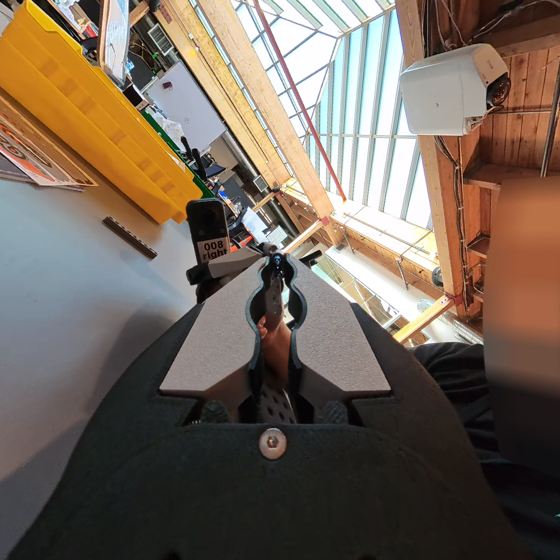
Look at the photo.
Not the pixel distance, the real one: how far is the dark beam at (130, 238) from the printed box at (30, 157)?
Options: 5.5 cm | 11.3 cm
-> 11.3 cm
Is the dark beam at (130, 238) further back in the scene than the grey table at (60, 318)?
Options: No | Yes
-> Yes
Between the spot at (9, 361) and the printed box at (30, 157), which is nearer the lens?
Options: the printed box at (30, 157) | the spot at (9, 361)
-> the spot at (9, 361)
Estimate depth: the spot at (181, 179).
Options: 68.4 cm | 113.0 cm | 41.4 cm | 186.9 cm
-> 41.4 cm
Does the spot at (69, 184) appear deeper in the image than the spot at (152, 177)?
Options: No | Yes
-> No
